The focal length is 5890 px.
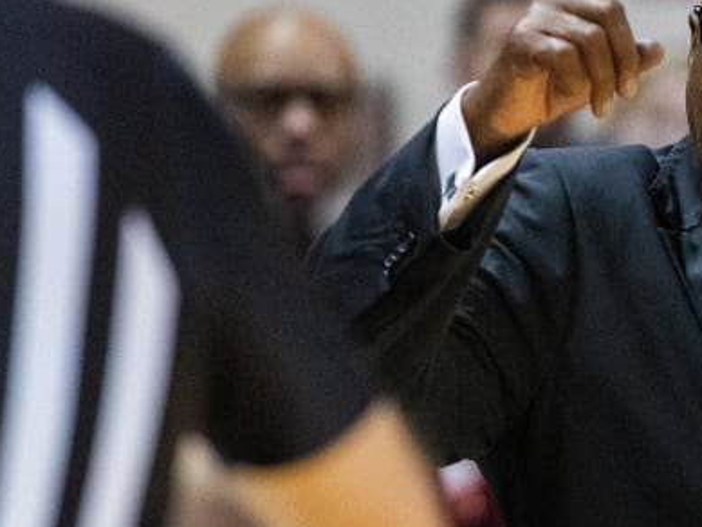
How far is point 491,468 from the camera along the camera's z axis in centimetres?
663

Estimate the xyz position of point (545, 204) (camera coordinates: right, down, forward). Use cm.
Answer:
(22, -7, 668)

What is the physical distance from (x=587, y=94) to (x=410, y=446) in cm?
157

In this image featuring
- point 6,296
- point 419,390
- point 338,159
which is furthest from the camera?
point 338,159

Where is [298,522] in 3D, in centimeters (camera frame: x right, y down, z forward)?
(-4, 18, 418)

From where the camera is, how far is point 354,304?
592cm

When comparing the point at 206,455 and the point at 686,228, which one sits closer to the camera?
the point at 206,455

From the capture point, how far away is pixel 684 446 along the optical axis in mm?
6437

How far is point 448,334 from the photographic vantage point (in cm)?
632

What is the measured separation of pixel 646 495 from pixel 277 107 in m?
5.44

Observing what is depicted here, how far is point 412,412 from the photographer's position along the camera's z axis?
6139 mm

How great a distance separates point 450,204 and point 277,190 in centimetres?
530

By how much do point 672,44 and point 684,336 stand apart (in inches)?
408

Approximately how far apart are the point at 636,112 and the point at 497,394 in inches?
284

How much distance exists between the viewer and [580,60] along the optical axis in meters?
5.80

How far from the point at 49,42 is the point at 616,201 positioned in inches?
112

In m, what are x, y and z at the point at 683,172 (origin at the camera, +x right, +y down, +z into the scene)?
(0.39, -0.11, 6.89)

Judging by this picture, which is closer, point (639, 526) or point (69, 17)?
point (69, 17)

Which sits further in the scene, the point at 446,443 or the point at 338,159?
the point at 338,159

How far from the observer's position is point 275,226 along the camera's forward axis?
420 centimetres

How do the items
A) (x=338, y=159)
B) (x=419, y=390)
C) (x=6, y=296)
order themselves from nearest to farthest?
(x=6, y=296), (x=419, y=390), (x=338, y=159)

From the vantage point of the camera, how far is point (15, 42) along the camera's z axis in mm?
3984

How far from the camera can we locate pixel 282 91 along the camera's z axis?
11.8 meters
